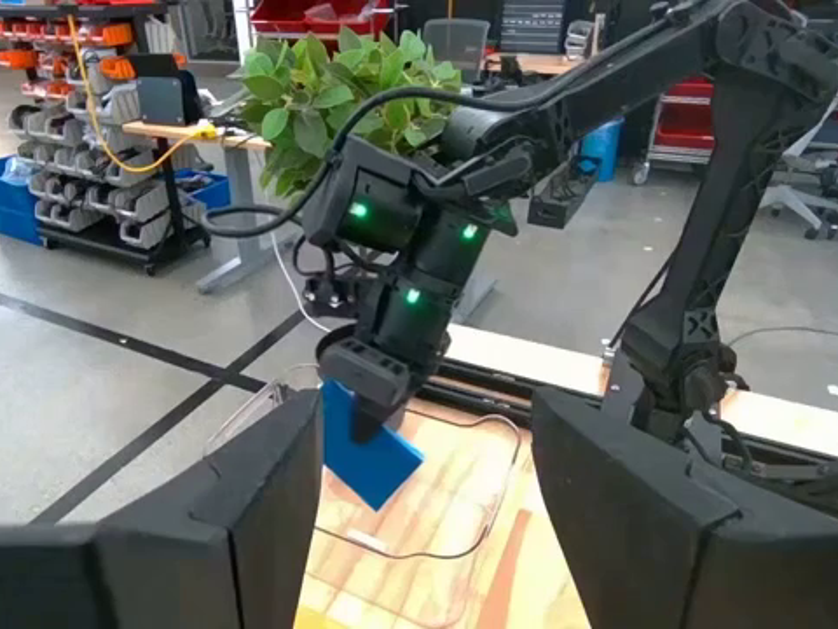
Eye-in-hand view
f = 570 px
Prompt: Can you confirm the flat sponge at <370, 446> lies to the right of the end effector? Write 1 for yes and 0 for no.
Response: 0

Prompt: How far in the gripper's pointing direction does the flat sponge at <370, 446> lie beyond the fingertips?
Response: 0.310 meters.

